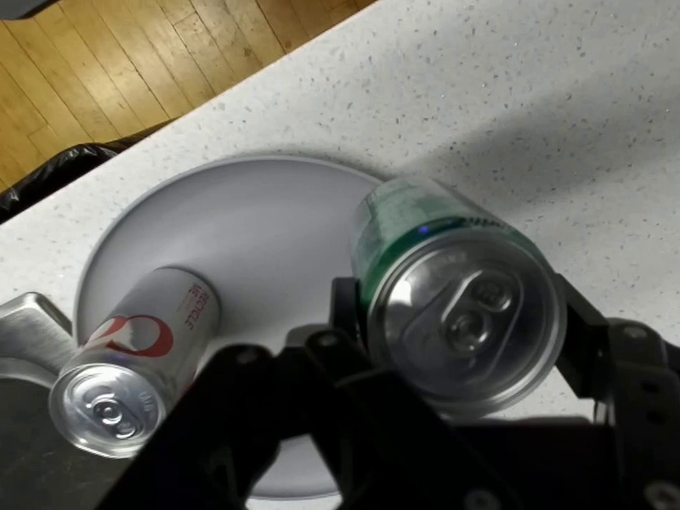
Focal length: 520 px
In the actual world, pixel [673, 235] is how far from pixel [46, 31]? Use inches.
46.4 inches
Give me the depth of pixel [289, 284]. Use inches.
13.2 inches
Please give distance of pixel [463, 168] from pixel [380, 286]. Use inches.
7.4 inches
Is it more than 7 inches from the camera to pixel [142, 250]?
yes
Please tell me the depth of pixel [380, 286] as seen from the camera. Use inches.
5.7 inches
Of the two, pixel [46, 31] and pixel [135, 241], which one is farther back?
pixel [46, 31]
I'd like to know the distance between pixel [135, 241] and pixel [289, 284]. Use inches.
3.8 inches
